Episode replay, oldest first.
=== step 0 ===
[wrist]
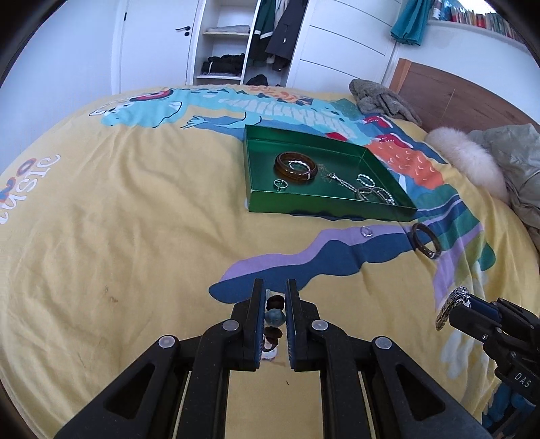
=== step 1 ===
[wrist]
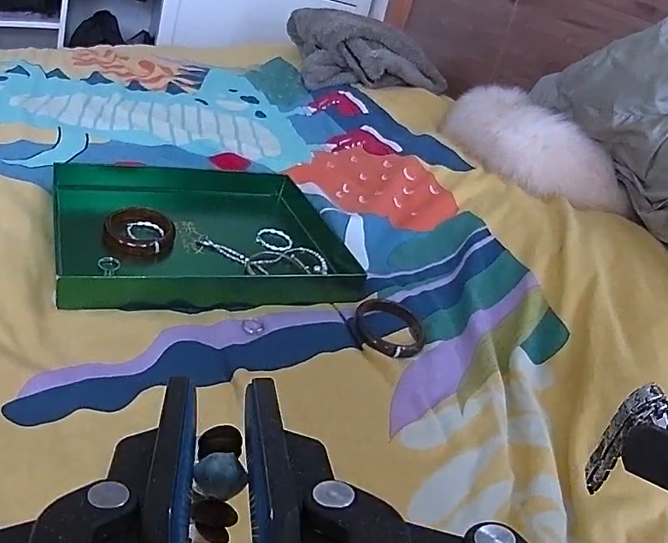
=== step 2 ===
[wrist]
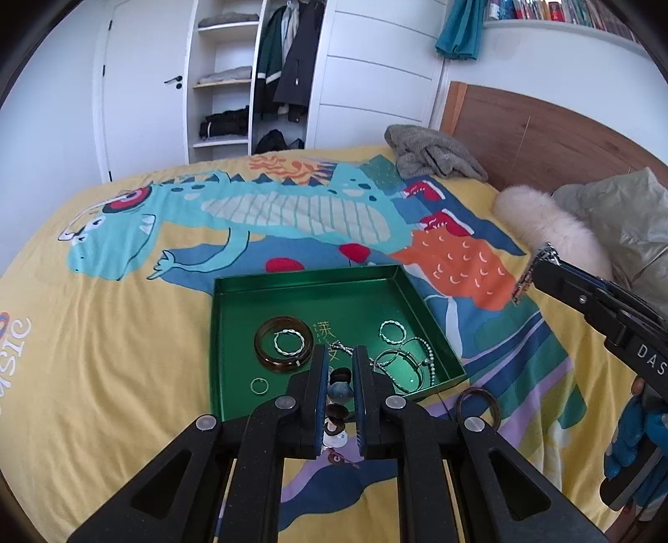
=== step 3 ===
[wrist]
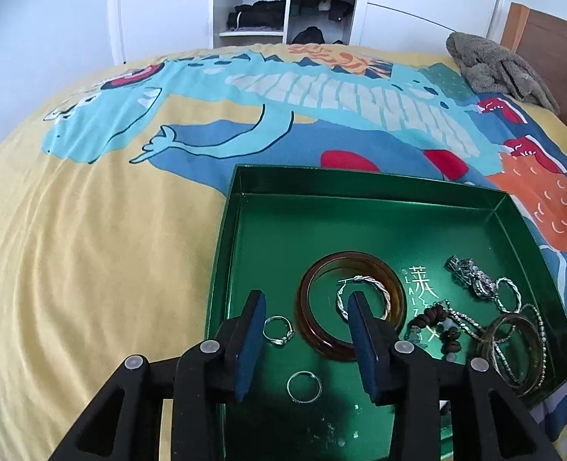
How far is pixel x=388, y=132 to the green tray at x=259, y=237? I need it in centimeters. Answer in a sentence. That's roughly 22.8 centimeters.
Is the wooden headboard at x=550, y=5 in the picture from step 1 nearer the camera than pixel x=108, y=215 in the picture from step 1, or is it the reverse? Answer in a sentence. Pixel x=108, y=215 in the picture from step 1 is closest.
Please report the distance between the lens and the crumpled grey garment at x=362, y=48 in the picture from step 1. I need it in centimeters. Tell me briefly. Roughly 100.9 centimeters from the viewpoint.
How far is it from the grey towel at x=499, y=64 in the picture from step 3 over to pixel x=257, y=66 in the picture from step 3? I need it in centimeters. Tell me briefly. Around 60.7 centimeters.
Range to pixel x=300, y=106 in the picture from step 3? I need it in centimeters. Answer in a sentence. It's roughly 34.4 centimeters from the lens.
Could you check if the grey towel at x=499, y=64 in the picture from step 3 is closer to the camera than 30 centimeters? no
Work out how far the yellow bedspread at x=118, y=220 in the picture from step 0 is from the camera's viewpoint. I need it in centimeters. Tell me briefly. 20.7 centimeters from the camera.
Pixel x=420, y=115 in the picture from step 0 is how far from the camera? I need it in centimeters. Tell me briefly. Around 84.6 centimeters.
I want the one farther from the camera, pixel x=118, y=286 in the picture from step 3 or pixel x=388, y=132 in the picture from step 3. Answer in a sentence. Pixel x=388, y=132 in the picture from step 3 sits farther back.
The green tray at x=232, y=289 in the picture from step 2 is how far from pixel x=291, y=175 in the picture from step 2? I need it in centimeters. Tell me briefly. Close to 52.5 centimeters.
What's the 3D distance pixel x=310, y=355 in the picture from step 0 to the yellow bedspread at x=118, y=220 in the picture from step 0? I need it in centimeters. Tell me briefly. approx 25.9 centimeters
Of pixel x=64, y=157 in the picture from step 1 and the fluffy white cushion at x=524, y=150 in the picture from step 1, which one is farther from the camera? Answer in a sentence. That's the fluffy white cushion at x=524, y=150 in the picture from step 1.
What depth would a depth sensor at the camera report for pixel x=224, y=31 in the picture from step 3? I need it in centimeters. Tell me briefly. 110.3 centimeters.
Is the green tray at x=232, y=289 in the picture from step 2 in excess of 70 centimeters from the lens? no
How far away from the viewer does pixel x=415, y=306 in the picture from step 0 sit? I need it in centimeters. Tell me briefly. Close to 21.3 centimeters.
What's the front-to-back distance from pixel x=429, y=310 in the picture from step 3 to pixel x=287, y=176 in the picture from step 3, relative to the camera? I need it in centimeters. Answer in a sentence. It's 5.9 centimeters deeper.
